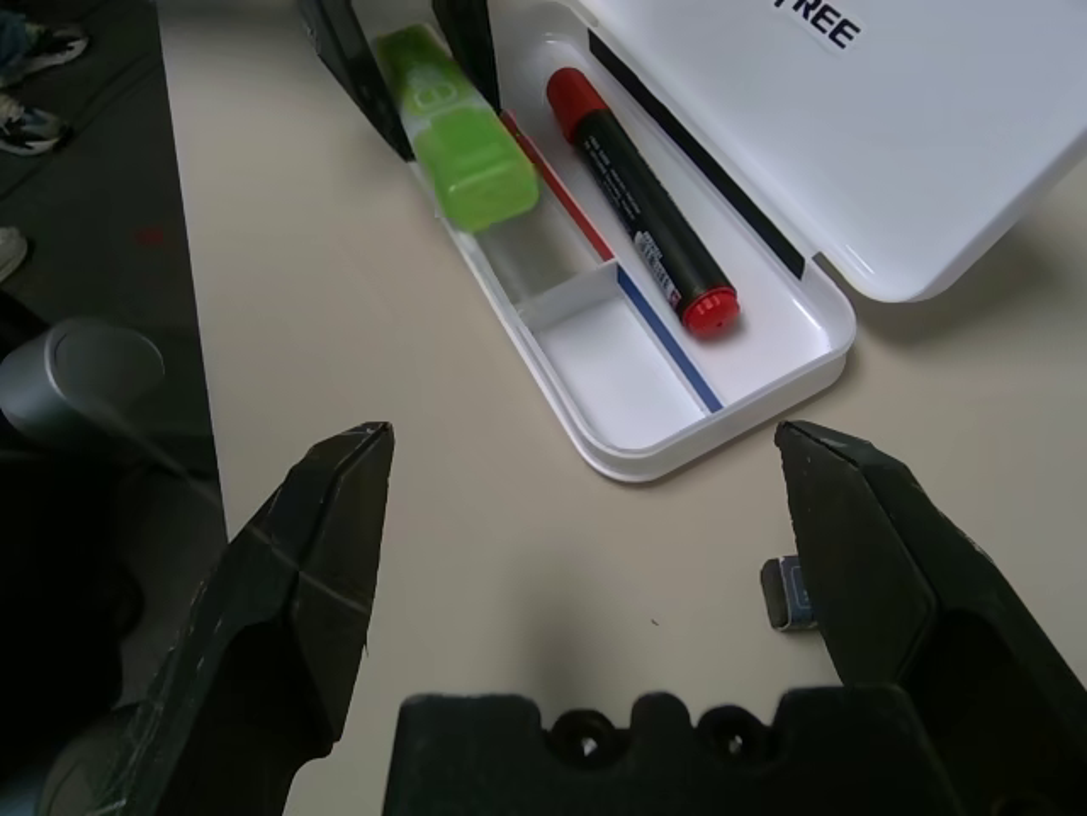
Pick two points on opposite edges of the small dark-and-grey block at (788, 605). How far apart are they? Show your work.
True size ~ 1.7 cm
Endpoints: (775, 559), (796, 631)
Size in pixels = sqrt((796 - 775)**2 + (631 - 559)**2) = 75 px
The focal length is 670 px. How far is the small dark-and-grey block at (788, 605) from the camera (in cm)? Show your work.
Distance from the camera = focal length * true size / size in pixels = 670 * 1.7 / 75 = 15.2 cm
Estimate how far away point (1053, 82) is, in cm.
14.7
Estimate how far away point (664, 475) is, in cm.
18.8
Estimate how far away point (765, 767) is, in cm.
5.7
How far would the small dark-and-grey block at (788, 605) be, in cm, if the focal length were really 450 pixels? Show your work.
Distance from the camera = focal length * true size / size in pixels = 450 * 1.7 / 75 = 10.2 cm
